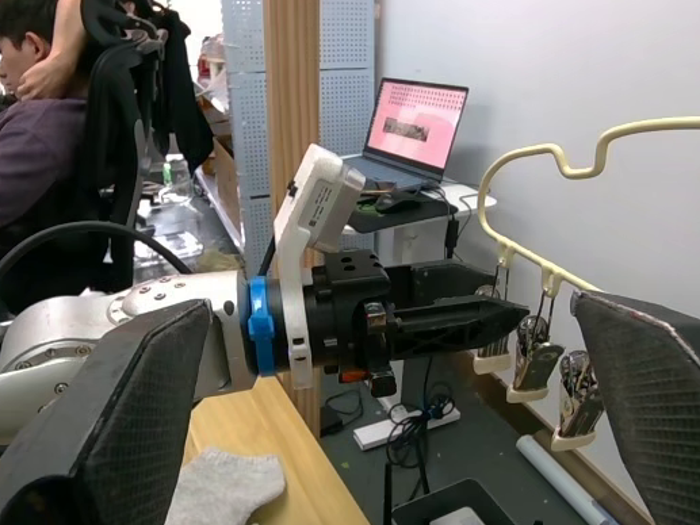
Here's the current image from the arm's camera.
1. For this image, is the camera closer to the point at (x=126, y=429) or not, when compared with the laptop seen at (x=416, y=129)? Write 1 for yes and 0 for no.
1
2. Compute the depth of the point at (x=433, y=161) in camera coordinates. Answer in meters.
The camera is 1.399 meters from the point at (x=433, y=161).
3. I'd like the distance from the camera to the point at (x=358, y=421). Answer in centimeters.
141.9 centimeters from the camera.
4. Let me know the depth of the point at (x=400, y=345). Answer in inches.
Roughly 10.1 inches from the viewpoint.
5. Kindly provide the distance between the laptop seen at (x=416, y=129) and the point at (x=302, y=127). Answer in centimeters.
About 105.6 centimeters, straight-line.
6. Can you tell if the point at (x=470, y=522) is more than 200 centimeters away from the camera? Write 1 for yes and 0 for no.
0
